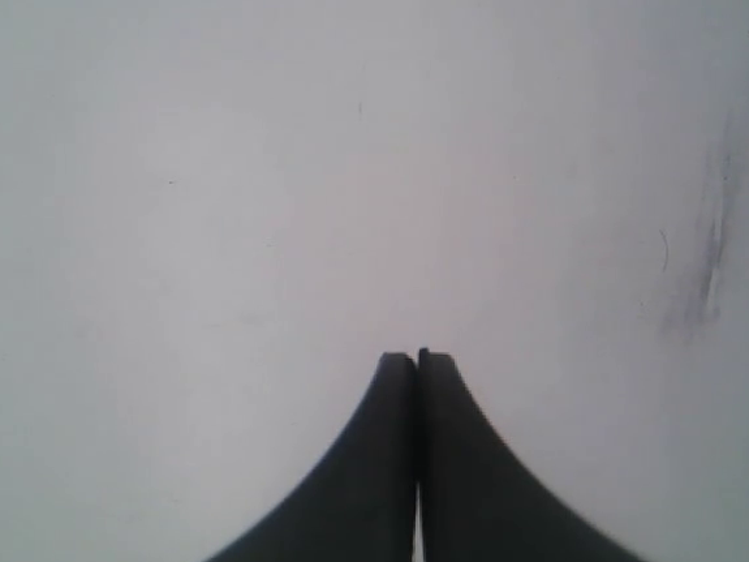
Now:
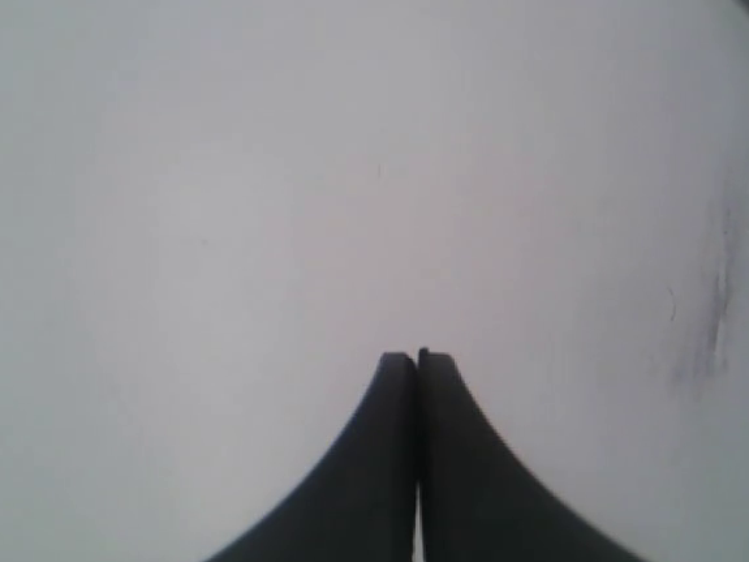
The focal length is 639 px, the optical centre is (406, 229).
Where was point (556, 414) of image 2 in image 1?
[544, 364]
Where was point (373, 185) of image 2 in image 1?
[355, 128]
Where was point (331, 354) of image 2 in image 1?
[313, 305]
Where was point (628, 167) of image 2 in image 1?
[624, 109]
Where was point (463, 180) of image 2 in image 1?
[450, 123]
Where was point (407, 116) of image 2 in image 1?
[391, 54]
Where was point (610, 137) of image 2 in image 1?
[606, 77]
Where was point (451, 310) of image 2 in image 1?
[437, 260]
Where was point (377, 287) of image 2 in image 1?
[360, 236]
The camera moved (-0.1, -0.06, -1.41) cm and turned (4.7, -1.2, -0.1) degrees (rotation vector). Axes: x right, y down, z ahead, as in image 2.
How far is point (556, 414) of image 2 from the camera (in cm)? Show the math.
In image 1: (544, 364)
Lens distortion: small
With the camera's turn undone = (544, 364) rotated by (-4.7, 1.2, 0.1) degrees = (561, 421)
Parallax in y = 421 − 414 = 7 px, too small to triangulate
Estimated depth ≈ 29.3 cm
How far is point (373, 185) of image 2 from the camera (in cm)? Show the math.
In image 1: (355, 128)
Lens distortion: small
With the camera's turn undone = (355, 128) rotated by (-4.7, 1.2, 0.1) degrees = (369, 181)
Parallax in x = 369 − 373 = -4 px, too small to triangulate
Estimated depth ≈ 30.3 cm
